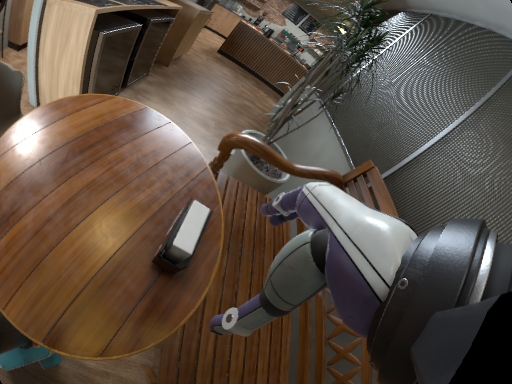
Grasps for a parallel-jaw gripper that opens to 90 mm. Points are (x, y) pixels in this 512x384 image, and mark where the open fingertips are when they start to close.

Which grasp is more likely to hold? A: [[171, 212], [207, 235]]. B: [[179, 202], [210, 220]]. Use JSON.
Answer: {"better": "A", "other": "off_balance"}

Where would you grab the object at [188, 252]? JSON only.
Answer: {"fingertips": [[167, 222], [201, 244]]}

